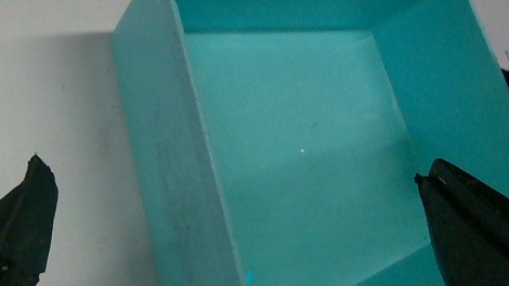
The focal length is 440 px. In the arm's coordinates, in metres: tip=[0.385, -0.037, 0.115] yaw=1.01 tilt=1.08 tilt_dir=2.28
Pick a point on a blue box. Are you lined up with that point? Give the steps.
Blue box: pixel (294, 81)
Going straight down, the gripper lands at: (68, 257)
Offset right in the picture ≈ 0.174 m
Offset up in the picture ≈ 0.146 m
Picture right, in the arm's axes = (cos(yaw), sin(yaw)) = (cos(1.01), sin(1.01)) = (0.532, 0.847)
Picture up, in the arm's axes = (-sin(yaw), cos(yaw)) = (-0.847, 0.532)
Move = offset right × picture right + offset up × picture up = 0.174 × (0.532, 0.847) + 0.146 × (-0.847, 0.532) = (-0.031, 0.225) m
Target = tip + move = (0.385, -0.037) + (-0.031, 0.225) = (0.354, 0.188) m
Length of the move = √((-0.031)² + 0.225²) = 0.227 m
Lined up (within 0.02 m)? 0.227 ≥ 0.02, so no
